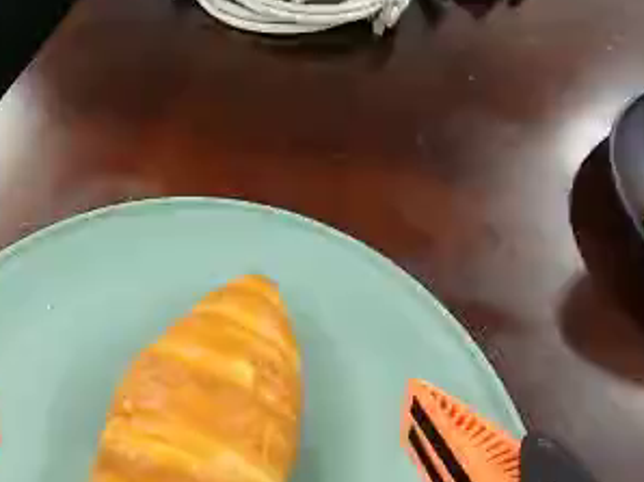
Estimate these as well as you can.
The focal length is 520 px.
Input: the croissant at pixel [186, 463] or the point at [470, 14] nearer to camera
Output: The croissant at pixel [186, 463]
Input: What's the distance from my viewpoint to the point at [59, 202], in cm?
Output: 26.5 cm
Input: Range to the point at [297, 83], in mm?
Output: 367 mm
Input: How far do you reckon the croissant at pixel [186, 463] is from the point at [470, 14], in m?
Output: 0.419 m
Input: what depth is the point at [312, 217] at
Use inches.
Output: 11.4 in
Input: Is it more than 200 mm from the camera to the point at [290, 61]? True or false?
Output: True
